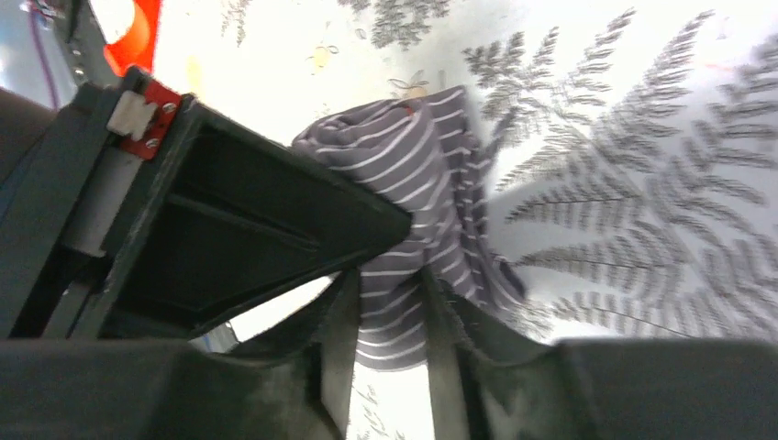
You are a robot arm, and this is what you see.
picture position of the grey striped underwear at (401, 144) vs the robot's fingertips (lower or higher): higher
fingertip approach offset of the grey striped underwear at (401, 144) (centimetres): 2.4
